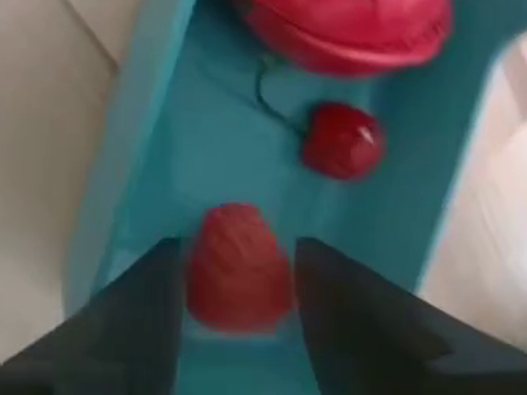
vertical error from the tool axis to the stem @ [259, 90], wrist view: Up: 1.0 inches
